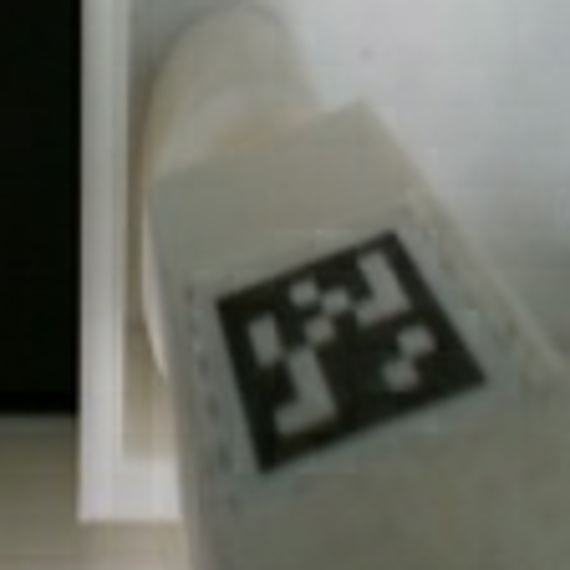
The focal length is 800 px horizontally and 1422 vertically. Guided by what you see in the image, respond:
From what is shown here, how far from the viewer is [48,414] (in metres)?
0.150

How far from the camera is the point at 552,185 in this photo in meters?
0.157

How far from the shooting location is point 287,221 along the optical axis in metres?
0.101

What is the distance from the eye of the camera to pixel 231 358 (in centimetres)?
8.8

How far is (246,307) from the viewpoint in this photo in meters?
0.093

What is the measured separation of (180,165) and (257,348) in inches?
1.31

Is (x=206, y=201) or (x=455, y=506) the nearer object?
(x=455, y=506)

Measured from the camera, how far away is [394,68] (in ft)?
0.478

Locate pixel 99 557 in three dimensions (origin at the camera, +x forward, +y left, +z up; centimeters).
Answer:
(13.0, 3.0, -2.5)

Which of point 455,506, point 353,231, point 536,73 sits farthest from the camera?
point 536,73

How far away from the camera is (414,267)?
94 millimetres

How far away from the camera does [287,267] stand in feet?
0.316

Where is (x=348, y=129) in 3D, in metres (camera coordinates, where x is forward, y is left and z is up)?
(0.112, -0.009, 0.012)

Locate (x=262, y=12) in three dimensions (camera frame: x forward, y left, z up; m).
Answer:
(0.139, 0.004, 0.027)

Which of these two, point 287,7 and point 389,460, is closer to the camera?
point 389,460

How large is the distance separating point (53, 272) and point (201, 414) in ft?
0.227

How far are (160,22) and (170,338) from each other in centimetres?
5.2

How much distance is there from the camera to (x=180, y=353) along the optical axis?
90mm

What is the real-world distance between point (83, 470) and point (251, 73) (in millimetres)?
44

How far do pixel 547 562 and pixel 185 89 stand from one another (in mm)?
71

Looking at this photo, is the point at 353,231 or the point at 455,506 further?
the point at 353,231

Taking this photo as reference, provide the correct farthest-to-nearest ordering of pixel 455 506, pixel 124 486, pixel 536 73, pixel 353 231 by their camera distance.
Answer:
pixel 536 73, pixel 124 486, pixel 353 231, pixel 455 506

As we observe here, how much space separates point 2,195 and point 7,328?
0.049 feet
